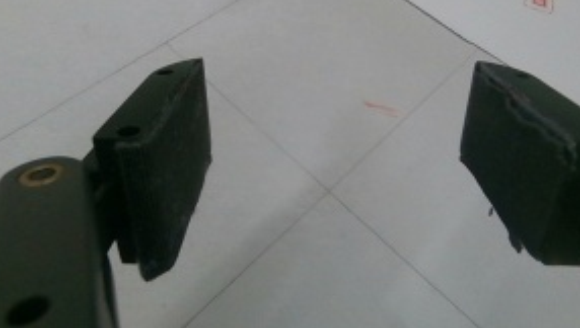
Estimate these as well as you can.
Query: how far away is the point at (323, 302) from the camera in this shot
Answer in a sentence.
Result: Along the camera's viewing axis, the point at (323, 302) is 133 mm out.
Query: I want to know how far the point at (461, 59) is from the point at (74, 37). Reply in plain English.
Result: Straight-line distance, the point at (461, 59) to the point at (74, 37): 160 mm.
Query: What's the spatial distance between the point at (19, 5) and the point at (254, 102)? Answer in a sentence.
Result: The Euclidean distance from the point at (19, 5) to the point at (254, 102) measures 111 mm.
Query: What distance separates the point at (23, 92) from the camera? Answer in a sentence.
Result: The point at (23, 92) has a depth from the camera of 164 mm.
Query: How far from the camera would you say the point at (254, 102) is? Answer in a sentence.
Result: From the lens, the point at (254, 102) is about 166 mm away.
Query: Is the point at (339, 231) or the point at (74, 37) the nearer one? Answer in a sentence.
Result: The point at (339, 231) and the point at (74, 37) differ in depth, and the closer of them is the point at (339, 231).
